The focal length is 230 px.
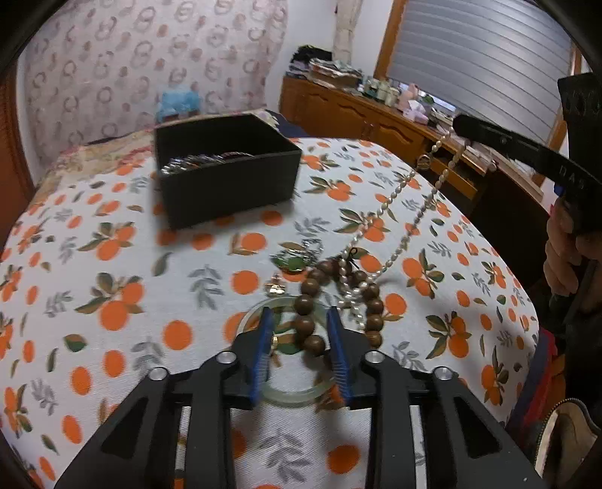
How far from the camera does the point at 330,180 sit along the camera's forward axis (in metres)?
0.28

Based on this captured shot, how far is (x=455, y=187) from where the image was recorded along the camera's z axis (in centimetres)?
99.1

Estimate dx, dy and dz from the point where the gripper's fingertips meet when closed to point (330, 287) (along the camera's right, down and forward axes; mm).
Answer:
(23, -10, 45)

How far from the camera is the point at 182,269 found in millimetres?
160

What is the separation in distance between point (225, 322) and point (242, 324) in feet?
0.04

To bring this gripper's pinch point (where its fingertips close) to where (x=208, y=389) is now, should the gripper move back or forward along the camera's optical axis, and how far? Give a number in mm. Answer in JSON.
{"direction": "back", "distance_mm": 69}

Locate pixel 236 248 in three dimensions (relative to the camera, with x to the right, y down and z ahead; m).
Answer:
(-0.052, -0.007, 0.183)

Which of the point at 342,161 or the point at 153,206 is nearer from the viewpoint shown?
the point at 153,206

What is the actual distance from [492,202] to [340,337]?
81.4 cm

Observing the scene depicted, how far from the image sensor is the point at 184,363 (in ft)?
0.38

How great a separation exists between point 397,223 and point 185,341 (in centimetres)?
24.3

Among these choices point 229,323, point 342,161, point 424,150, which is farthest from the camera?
point 424,150

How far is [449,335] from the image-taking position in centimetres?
16.6

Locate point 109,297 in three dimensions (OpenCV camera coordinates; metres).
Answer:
(-0.143, 0.031, 0.128)

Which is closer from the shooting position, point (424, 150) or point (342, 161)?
point (342, 161)

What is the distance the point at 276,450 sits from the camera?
0.10 meters

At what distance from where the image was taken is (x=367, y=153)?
14.86 inches

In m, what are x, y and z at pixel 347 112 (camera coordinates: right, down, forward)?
(0.325, -1.009, 1.377)

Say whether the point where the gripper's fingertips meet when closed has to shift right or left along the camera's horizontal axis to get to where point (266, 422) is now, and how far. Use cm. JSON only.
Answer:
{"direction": "left", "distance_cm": 1.9}

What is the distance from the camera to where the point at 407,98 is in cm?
118.0

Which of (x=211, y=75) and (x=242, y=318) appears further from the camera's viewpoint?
(x=211, y=75)

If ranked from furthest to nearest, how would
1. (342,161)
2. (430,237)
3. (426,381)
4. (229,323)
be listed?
(342,161) → (430,237) → (229,323) → (426,381)

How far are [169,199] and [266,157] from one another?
86 mm

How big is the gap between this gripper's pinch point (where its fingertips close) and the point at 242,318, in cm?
4.2

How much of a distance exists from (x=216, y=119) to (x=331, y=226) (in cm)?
18.9

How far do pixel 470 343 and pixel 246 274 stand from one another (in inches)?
8.28

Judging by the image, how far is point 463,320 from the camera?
179 millimetres
